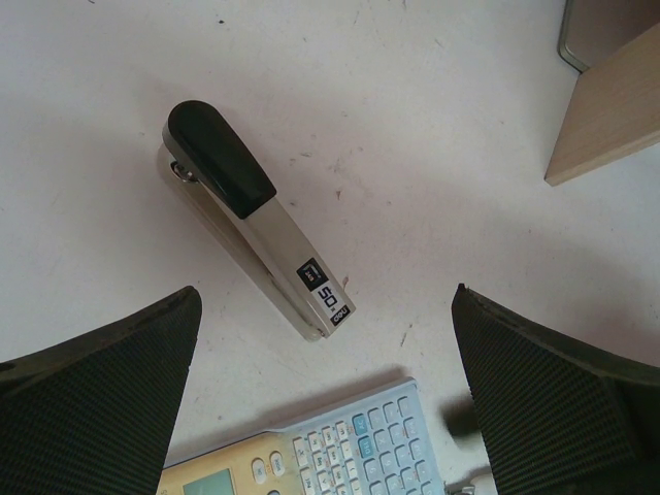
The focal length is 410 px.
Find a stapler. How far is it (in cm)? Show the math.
Pixel: (209, 167)
Edge pixels: (168, 118), (343, 323)
Span in the image = √((343 - 168)² + (323 - 118)²) = 270 px
Actual span ≈ 14.0 cm
Distance = focal length × actual span / span in the image = 410 × 14.0 / 270 = 21.3 cm
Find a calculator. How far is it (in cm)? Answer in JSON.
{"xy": [365, 446], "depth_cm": 23.5}
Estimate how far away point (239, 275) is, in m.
0.248
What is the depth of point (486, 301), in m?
0.129
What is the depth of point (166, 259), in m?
0.235
